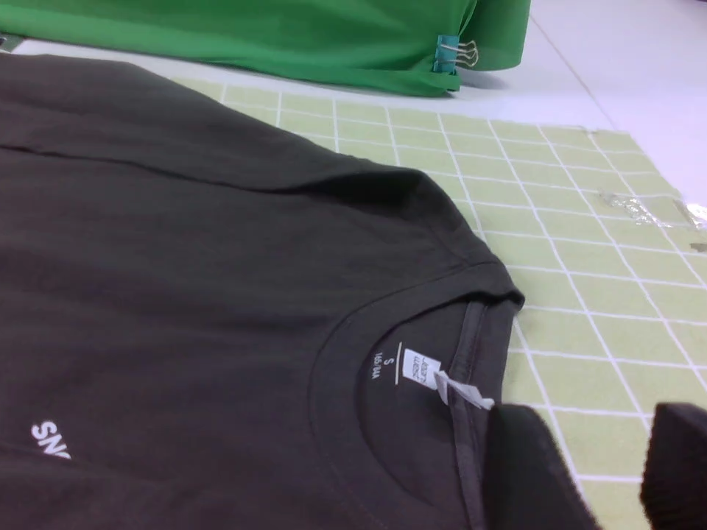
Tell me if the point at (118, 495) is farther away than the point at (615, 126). no
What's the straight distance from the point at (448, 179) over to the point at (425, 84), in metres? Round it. 0.17
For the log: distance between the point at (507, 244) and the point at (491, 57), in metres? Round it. 0.31
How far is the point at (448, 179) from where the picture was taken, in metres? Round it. 0.53
